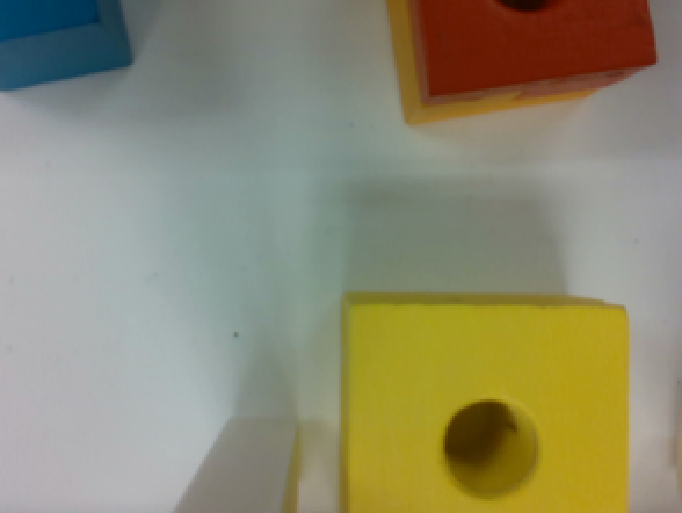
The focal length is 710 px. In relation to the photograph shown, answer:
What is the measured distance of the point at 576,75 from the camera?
12.6 centimetres

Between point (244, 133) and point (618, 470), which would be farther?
point (244, 133)

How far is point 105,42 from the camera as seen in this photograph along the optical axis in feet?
0.436

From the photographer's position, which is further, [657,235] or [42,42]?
[657,235]

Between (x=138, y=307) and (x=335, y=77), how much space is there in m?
0.065

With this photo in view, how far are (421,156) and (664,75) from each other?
5.6 cm

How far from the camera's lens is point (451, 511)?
0.126 metres

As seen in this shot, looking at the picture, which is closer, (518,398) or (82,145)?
(518,398)

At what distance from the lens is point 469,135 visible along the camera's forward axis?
0.508 ft

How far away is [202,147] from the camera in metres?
0.152

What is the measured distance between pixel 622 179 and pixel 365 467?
0.278 feet

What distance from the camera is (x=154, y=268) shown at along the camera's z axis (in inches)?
5.99

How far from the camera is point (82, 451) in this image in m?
0.152

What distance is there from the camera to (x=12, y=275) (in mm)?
151

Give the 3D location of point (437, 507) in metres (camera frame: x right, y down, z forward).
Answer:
(0.017, 0.044, 0.125)

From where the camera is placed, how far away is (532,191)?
15.6 cm

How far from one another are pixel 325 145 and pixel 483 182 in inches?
1.39

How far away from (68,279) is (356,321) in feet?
0.218

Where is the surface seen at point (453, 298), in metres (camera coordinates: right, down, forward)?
(0.023, 0.009, 0.145)

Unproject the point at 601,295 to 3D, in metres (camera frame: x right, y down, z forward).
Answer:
(0.057, 0.009, 0.157)

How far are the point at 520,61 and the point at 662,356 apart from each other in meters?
0.076
